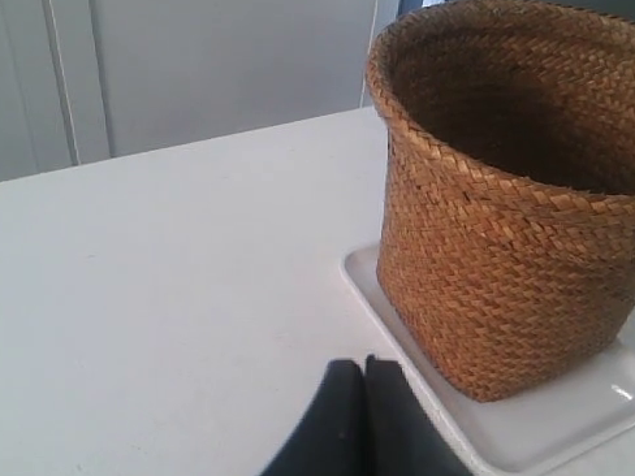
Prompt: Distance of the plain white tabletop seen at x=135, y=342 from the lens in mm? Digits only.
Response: 524

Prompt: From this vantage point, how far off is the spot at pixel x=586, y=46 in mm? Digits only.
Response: 510

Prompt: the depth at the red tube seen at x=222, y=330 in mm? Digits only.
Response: not found

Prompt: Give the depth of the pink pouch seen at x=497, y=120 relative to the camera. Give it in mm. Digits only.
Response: pink pouch not visible

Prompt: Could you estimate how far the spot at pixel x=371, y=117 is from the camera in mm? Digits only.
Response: 862

